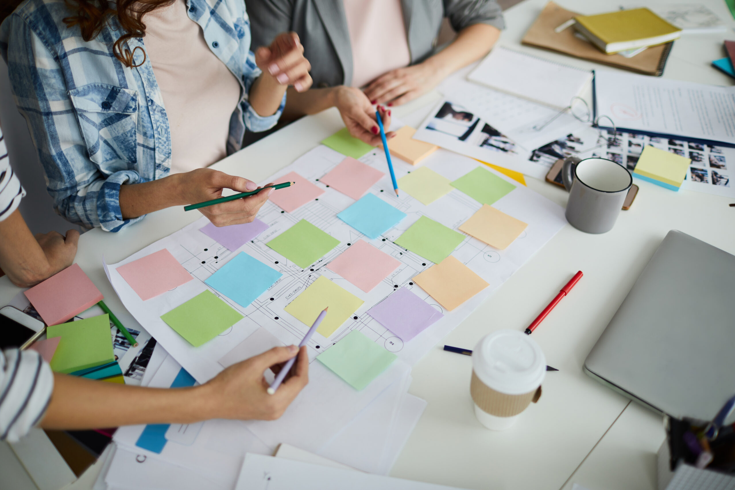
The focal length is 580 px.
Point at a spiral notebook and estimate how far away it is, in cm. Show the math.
Pixel: (531, 77)
Opposite edges: (475, 68), (583, 87)
Size in the image = sqrt((583 - 475)^2 + (87 - 68)^2) = 110 px
Physical size: about 20.7 cm
Distance from the camera = focal length * physical size / size in the image = 580 * 20.7 / 110 = 109.1 cm
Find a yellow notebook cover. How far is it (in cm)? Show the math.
Pixel: (626, 25)
Opposite edges: (575, 19), (680, 29)
Size in the image = sqrt((680 - 575)^2 + (29 - 19)^2) = 105 px
Physical size: about 21.5 cm
Distance from the camera = focal length * physical size / size in the image = 580 * 21.5 / 105 = 118.8 cm
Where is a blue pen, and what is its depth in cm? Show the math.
Pixel: (386, 152)
Opposite edges: (377, 111), (398, 196)
Size in the image = sqrt((398 - 377)^2 + (196 - 111)^2) = 88 px
Physical size: about 13.5 cm
Distance from the camera = focal length * physical size / size in the image = 580 * 13.5 / 88 = 89.0 cm
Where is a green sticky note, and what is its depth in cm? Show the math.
Pixel: (201, 318)
Opposite edges: (164, 321), (242, 315)
Size in the image = sqrt((242 - 164)^2 + (321 - 315)^2) = 78 px
Physical size: about 9.4 cm
Distance from the camera = focal length * physical size / size in the image = 580 * 9.4 / 78 = 69.9 cm
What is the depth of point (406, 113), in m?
1.01
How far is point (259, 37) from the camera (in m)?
1.06
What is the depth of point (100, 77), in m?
0.79
